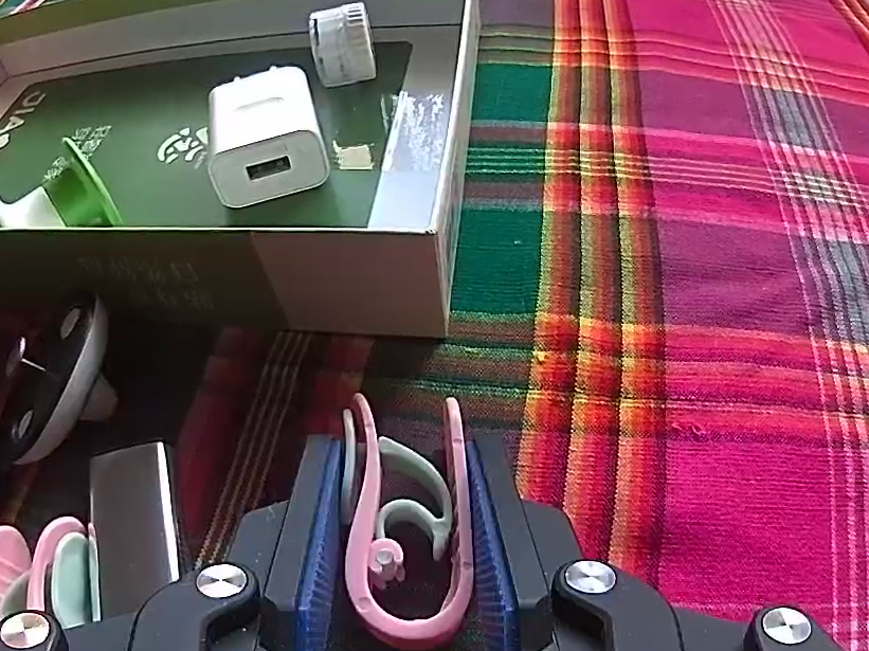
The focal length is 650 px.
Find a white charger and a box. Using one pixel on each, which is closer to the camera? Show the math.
White charger: pixel (261, 132), depth ≈ 17.4 cm
Box: pixel (114, 70), depth ≈ 25.8 cm
Depths: 17.4 < 25.8
Answer: white charger
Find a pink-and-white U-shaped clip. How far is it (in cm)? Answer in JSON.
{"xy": [374, 553], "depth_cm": 10.7}
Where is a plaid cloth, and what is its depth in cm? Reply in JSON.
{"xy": [791, 313], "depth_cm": 14.0}
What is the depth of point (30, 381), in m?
0.14
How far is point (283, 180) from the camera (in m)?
0.18
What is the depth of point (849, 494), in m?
0.11
